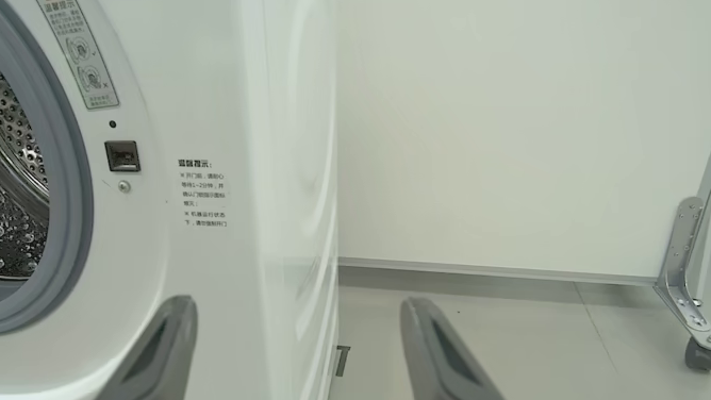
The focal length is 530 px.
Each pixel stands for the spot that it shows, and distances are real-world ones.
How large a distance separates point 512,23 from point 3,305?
80.1 cm

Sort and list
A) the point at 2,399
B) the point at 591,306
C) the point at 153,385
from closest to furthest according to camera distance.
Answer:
1. the point at 153,385
2. the point at 2,399
3. the point at 591,306

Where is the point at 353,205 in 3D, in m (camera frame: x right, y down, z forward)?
(-0.008, 0.010, 1.011)

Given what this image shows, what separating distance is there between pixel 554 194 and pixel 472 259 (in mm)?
177

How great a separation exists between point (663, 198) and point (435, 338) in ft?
3.251

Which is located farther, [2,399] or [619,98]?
[619,98]

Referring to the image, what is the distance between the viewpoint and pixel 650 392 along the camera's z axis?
833 millimetres

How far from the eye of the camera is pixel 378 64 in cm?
92.5

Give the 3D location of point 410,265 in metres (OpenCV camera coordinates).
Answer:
(0.103, 0.127, 1.050)

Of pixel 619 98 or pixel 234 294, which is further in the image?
pixel 619 98

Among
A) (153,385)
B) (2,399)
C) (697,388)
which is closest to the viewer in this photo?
(153,385)

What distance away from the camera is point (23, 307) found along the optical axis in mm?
394

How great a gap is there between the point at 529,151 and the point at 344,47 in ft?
1.162

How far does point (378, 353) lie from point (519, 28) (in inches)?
21.94

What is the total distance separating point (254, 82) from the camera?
0.327 m

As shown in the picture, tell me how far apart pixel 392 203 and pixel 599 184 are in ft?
1.134

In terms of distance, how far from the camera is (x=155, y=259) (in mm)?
365

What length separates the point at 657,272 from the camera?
3.312ft

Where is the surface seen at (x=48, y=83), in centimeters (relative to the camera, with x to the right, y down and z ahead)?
(-20.2, -7.9, 33.5)

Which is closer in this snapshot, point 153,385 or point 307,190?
point 153,385

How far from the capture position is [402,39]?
910 millimetres

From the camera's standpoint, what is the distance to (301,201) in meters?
0.491

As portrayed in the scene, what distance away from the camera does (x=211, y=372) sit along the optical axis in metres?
0.383
